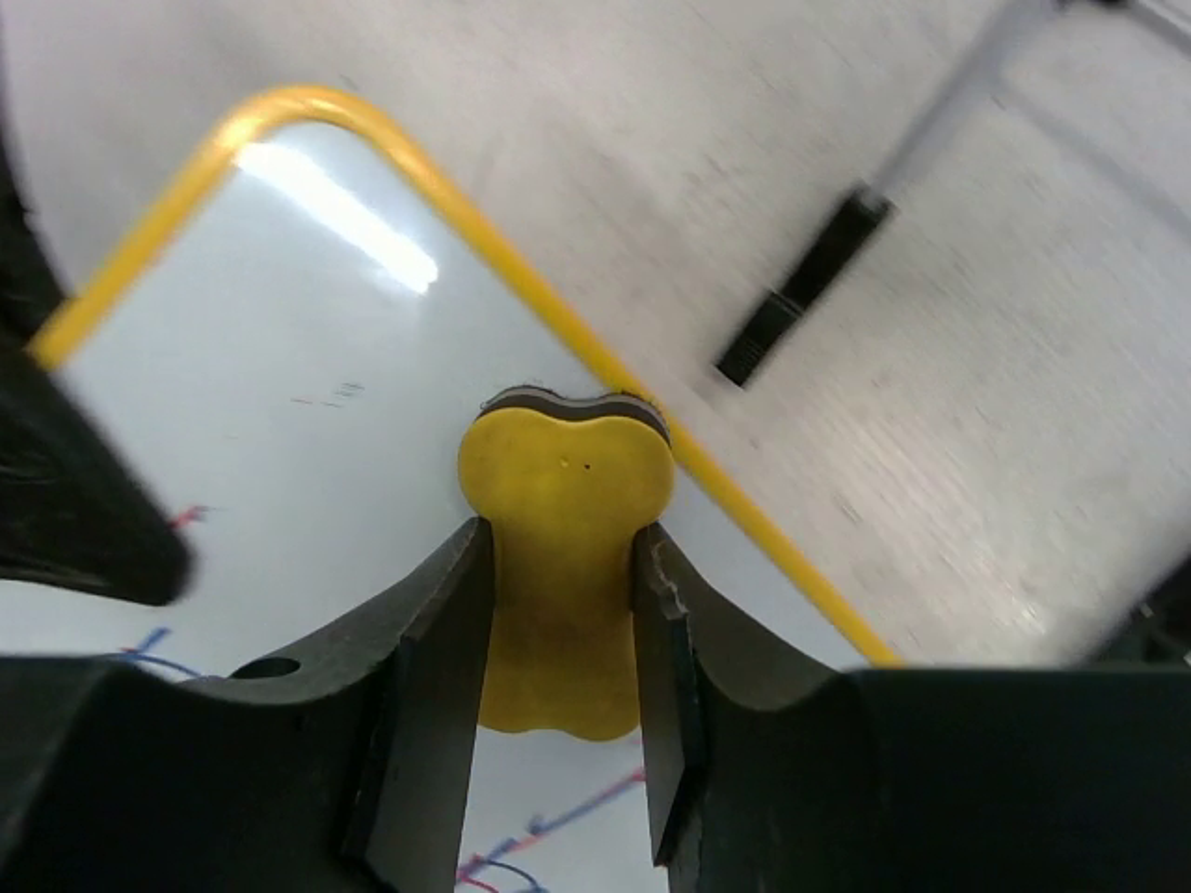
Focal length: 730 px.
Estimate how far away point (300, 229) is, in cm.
13.1
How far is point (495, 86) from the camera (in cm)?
27.1
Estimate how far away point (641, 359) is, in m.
0.258
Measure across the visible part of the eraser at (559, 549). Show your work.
Physical size ≈ 6.9 cm
Endpoints: (546, 728), (571, 398)
Size in the image = √((571 − 546)² + (728 − 398)²) = 331 px
